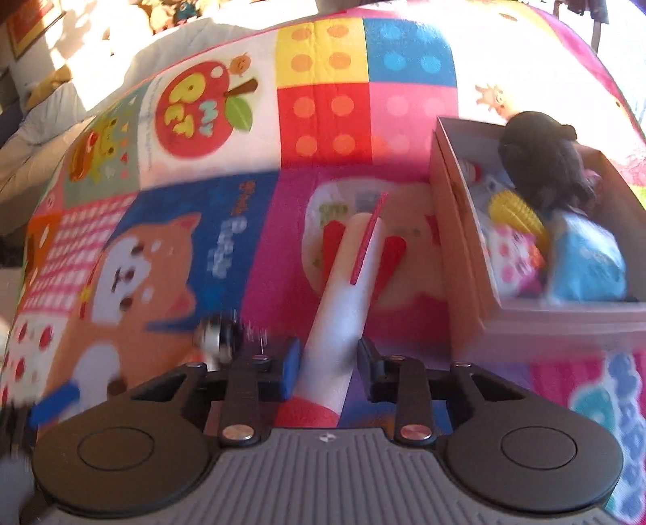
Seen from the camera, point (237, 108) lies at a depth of 29 centimetres.
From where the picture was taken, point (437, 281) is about 21 centimetres away.
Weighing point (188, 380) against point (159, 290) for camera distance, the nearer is point (188, 380).
